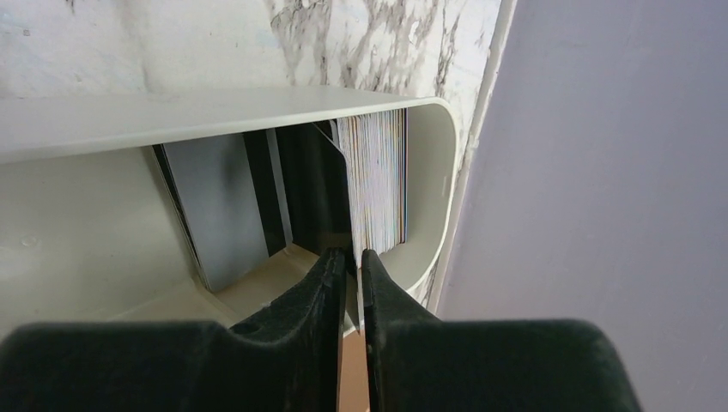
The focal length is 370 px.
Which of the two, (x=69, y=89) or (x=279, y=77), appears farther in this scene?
(x=279, y=77)

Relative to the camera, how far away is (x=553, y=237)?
0.374 meters

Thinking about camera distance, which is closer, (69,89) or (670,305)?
(69,89)

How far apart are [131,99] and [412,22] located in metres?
0.196

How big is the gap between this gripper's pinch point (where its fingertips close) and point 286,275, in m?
0.044

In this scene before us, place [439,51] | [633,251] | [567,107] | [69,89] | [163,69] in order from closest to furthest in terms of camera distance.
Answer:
[69,89]
[163,69]
[439,51]
[633,251]
[567,107]

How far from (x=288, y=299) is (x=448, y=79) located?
27.9 centimetres

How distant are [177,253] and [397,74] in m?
0.185

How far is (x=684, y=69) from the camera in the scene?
0.297 metres

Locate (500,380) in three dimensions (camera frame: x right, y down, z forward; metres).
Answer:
(0.011, 0.014, 0.030)

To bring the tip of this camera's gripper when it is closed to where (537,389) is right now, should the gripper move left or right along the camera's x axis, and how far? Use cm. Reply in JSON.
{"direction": "right", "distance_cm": 1.9}

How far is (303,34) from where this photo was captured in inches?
7.80

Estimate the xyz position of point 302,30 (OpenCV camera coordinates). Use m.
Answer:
(-0.034, -0.094, 0.196)

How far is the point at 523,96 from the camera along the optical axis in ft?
1.265

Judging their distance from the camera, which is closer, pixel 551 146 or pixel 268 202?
pixel 268 202

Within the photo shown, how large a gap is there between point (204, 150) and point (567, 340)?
5.86 inches

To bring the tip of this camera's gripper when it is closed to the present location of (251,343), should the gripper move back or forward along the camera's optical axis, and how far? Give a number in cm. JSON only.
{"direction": "back", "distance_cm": 10.7}

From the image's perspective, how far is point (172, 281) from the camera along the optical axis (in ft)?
0.595

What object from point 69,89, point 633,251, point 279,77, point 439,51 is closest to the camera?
point 69,89

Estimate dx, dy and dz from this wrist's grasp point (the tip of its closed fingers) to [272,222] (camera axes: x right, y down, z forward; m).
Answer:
(-0.039, -0.012, 0.025)

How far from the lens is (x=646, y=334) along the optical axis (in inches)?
12.77

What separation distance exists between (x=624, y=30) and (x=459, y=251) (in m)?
0.268

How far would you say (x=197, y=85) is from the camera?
16.4 cm

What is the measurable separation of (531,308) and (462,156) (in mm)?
177

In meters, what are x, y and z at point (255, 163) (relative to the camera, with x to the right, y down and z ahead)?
(-0.049, -0.020, 0.164)

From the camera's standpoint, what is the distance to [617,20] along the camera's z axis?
1.069 ft

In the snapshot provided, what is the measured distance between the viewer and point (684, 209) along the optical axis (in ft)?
0.991
